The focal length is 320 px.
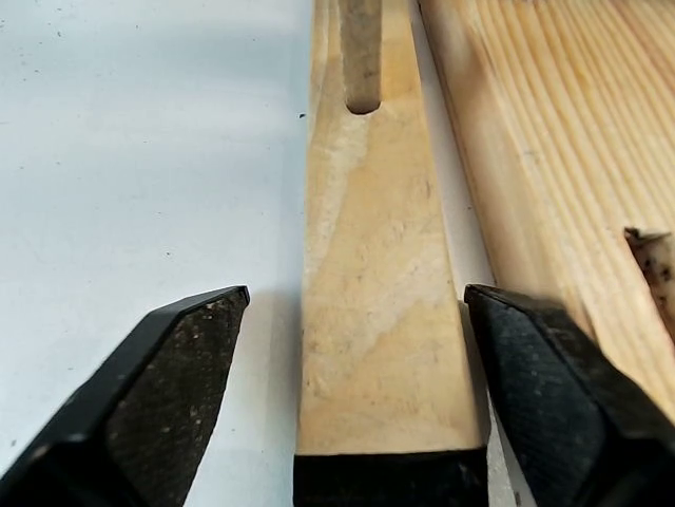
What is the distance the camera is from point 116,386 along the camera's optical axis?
5.4 centimetres

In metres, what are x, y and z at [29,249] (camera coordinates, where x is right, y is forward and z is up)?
(-0.114, 0.114, 0.009)

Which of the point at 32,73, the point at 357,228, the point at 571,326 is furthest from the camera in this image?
the point at 32,73

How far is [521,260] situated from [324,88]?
0.084 meters

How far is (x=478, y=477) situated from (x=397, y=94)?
0.106m

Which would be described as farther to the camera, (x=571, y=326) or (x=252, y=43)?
(x=252, y=43)

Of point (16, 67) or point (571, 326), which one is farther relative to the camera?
point (16, 67)

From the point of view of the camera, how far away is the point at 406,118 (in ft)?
0.324

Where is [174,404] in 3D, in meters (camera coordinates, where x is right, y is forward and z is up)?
(-0.035, 0.065, -0.026)

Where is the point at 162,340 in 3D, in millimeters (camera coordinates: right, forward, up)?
(-36, 62, -13)

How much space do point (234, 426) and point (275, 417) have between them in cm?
1.2

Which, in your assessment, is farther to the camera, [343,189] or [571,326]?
[343,189]

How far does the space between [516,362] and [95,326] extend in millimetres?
125

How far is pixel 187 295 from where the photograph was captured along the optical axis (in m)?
0.110

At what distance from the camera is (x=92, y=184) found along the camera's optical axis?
0.411ft

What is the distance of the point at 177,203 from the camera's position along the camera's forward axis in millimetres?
122

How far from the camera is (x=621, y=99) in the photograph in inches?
4.26

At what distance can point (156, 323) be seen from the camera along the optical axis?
0.067 meters

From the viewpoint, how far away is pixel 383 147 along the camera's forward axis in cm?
9.7

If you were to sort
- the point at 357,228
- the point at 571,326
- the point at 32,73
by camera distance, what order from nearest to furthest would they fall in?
the point at 571,326, the point at 357,228, the point at 32,73

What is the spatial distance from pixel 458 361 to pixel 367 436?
0.086 feet

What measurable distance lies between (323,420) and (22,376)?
0.327ft

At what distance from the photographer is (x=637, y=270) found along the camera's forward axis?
0.269 ft
